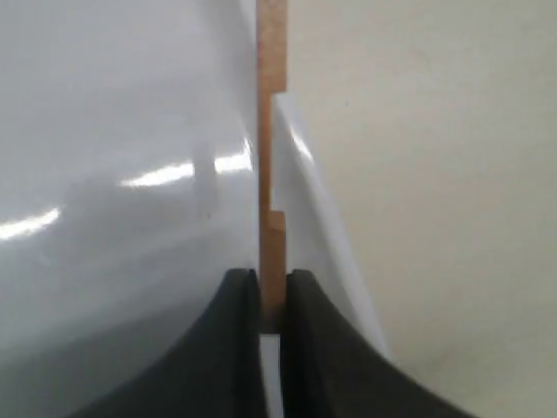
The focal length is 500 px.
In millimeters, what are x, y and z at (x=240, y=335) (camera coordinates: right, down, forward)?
(-6, 21, 85)

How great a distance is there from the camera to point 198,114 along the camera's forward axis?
0.166 metres

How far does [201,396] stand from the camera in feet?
0.213

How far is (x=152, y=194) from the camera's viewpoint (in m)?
0.162

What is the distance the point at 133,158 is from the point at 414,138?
0.328 feet

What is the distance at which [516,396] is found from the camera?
7.58 inches

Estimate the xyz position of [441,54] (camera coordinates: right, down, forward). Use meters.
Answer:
(0.061, -0.058, 0.187)

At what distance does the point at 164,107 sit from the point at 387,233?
0.089m

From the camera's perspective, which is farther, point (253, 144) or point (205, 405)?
point (253, 144)

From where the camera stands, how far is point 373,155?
0.181 meters

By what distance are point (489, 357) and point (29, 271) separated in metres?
0.163

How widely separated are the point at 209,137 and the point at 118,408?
0.116m

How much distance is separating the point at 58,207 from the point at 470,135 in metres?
0.147

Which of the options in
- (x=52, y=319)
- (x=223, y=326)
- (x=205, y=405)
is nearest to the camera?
(x=205, y=405)

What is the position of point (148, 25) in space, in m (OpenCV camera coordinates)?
(-0.042, -0.060, 0.163)

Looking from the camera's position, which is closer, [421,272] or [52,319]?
[52,319]

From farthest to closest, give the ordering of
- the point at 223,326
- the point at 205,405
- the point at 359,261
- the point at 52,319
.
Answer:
the point at 359,261, the point at 52,319, the point at 223,326, the point at 205,405

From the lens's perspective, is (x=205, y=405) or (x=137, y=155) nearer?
(x=205, y=405)

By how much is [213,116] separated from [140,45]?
32 millimetres

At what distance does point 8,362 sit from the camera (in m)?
0.152

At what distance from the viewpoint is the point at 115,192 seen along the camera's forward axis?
0.160 m

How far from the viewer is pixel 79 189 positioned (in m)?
0.158

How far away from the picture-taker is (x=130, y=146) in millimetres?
161
